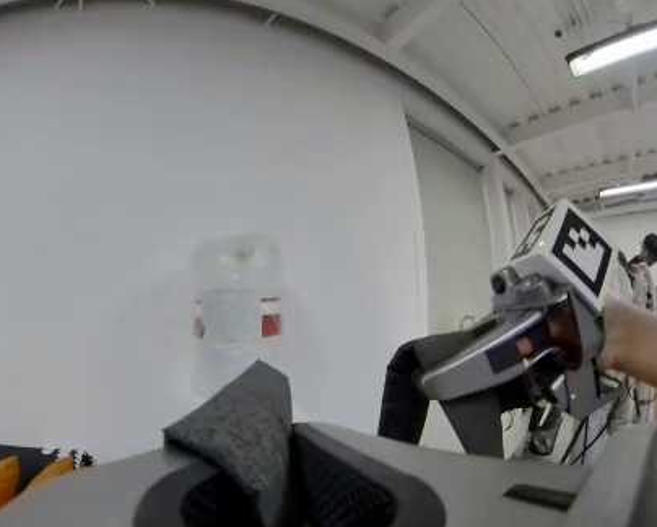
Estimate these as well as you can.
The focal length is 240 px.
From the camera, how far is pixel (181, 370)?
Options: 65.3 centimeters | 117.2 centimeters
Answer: 65.3 centimeters
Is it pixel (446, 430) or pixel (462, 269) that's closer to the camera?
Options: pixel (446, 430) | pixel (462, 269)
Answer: pixel (446, 430)
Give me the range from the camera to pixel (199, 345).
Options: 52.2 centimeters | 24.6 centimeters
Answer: 52.2 centimeters
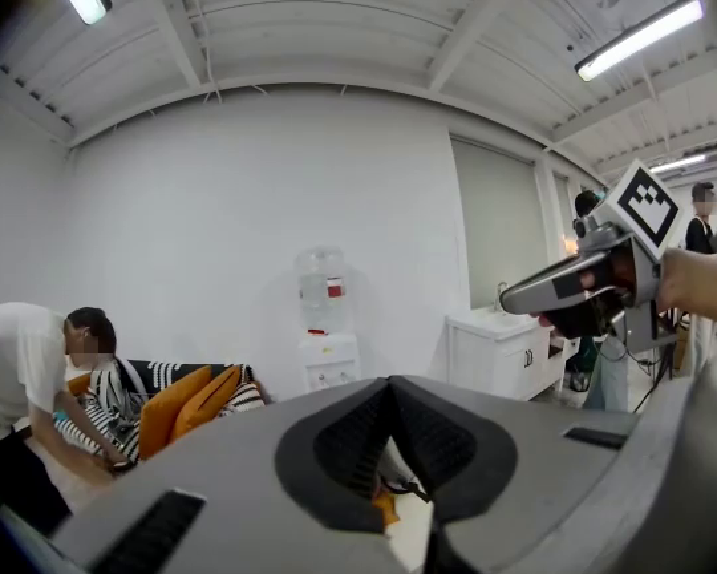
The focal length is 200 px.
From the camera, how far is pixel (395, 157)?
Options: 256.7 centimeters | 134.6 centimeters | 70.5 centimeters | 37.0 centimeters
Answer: 134.6 centimeters
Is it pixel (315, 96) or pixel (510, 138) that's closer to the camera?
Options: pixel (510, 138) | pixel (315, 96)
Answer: pixel (315, 96)
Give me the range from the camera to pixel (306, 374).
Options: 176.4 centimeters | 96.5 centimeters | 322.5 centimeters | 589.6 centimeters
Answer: 96.5 centimeters
